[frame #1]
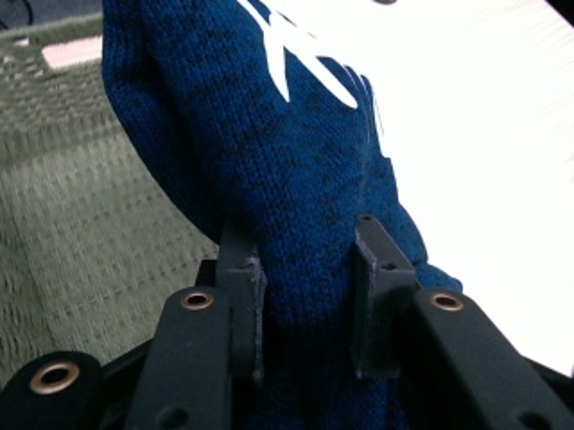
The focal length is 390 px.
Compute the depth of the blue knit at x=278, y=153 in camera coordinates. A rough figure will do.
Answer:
Maybe 88 mm.
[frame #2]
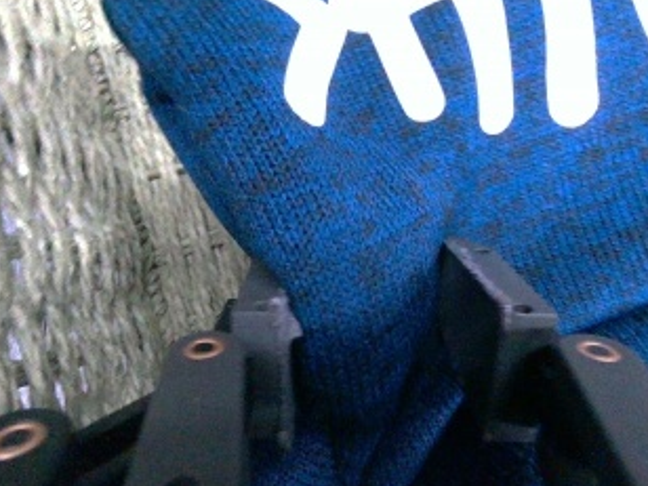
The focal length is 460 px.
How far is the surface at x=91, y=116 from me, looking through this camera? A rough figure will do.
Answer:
About 145 mm from the camera.
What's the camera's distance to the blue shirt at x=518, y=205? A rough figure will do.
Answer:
Its depth is about 116 mm.
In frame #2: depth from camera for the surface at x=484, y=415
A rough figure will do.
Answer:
77 mm.
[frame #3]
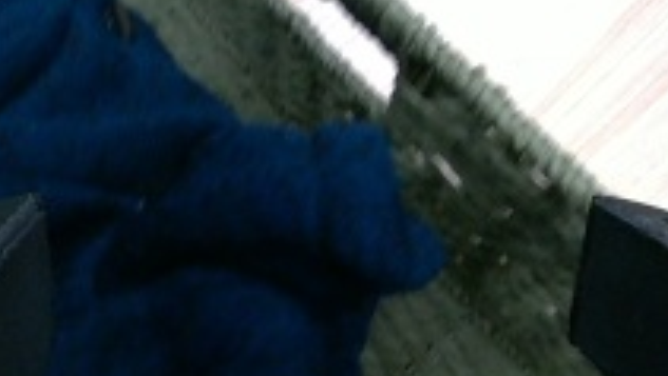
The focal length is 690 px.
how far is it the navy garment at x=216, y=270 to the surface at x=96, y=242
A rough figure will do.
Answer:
~32 mm
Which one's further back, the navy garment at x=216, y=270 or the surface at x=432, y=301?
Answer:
The surface at x=432, y=301, by depth.
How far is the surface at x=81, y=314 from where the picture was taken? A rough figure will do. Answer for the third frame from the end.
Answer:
Approximately 323 mm.
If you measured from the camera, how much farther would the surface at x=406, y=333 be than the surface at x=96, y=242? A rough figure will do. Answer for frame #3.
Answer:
The surface at x=406, y=333 is farther by 90 mm.
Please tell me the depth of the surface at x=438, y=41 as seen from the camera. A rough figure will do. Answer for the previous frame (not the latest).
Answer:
Roughly 129 mm from the viewpoint.
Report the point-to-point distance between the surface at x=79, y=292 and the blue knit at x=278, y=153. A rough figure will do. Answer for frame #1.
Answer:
~312 mm
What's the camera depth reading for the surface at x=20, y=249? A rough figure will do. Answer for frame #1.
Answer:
The camera is 329 mm from the surface at x=20, y=249.
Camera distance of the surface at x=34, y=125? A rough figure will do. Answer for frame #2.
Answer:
Around 112 mm.
